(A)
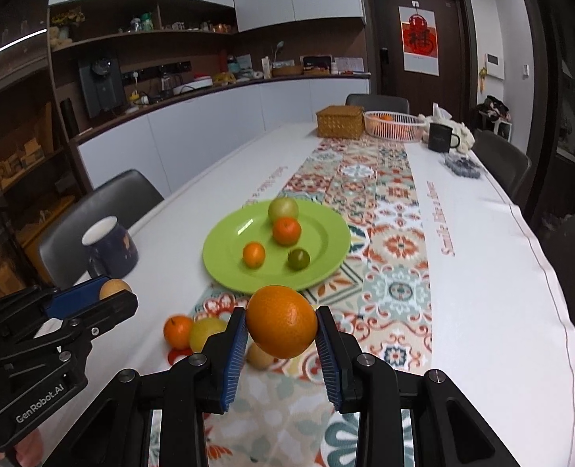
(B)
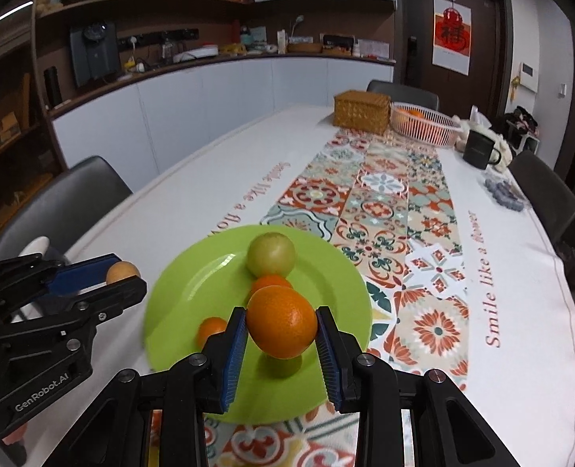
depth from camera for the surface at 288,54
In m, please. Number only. 1.471
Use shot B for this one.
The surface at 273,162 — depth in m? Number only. 0.489
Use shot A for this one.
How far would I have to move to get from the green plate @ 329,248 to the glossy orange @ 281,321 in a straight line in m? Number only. 0.253
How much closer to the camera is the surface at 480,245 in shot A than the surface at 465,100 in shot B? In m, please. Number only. 1.109
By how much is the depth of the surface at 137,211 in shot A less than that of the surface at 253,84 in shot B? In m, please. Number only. 0.896
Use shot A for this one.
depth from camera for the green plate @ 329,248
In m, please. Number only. 0.342
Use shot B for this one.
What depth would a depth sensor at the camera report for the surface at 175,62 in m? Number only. 0.963
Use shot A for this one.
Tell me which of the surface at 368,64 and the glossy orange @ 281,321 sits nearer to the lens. glossy orange @ 281,321
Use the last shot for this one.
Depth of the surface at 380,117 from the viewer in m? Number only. 0.619
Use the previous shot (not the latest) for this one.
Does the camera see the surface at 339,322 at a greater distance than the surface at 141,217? No.
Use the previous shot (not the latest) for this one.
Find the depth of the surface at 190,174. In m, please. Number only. 1.290
